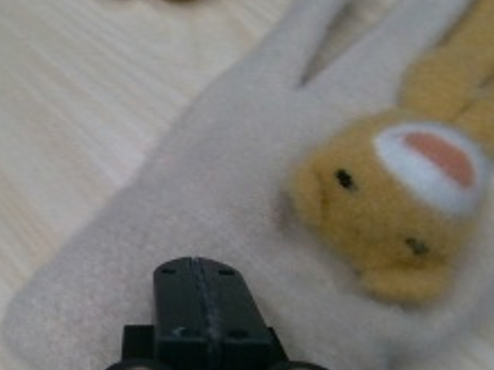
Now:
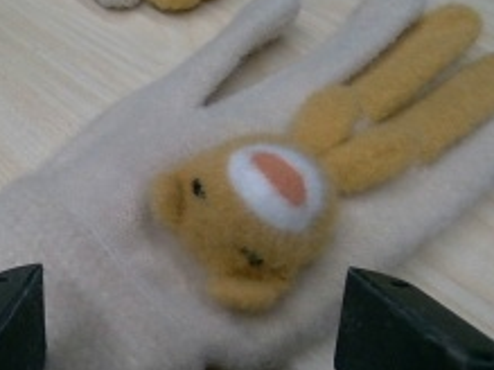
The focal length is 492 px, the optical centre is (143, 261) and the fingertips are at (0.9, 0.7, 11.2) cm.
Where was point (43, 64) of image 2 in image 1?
[33, 55]
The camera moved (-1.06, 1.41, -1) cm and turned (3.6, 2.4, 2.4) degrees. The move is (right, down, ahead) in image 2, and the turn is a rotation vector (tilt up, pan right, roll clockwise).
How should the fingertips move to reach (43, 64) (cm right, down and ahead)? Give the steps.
In image 1: (33, 55)
Lens distortion: small
Corrected for the turn = (33, 55) rotated by (-3.6, -2.4, -2.4) degrees = (6, 94)
Disparity in x = 6 - 43 = -37 px
Pixels from centre = 6 - 143 = -137 px
Depth = (focal length * move right - pixels from centre * move ahead) / disparity = (492 * (-1.06) - (-137) * (-1)) / (-37) = (-521.52 - 137) / (-37) = -658.52 / (-37) = 17.8 cm
Right of the camera = (x - centre x) * depth / focal length = (43 - 143) * 17.8 / 492 = -3.6 cm
Down from the camera = (y - centre y) * depth / focal length = (64 - 261) * 17.8 / 492 = -7.1 cm
Offset = (right, down, depth) - fingertips = (-3.6, -7.1, 17.8) - (0.9, 0.7, 11.2) = (-4.5, -7.8, 6.6) cm
Between the fingers? no
